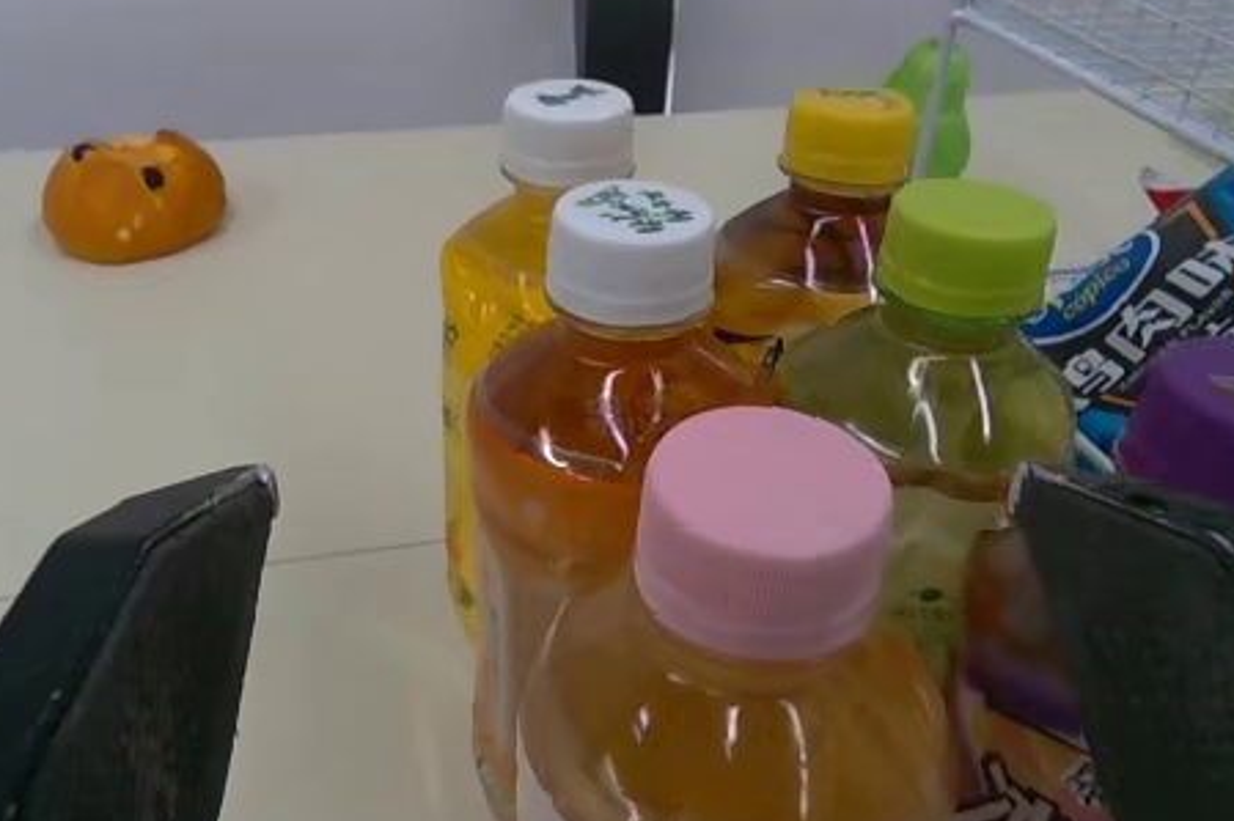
To grasp the pink cap, what opening width is needed?
a) 0.03 meters
b) 0.01 meters
c) 0.06 meters
d) 0.12 meters
a
checking depth order, the pink cap or the orange bottle at pixel column 567, row 410 nearer the camera?
a) the orange bottle
b) the pink cap
b
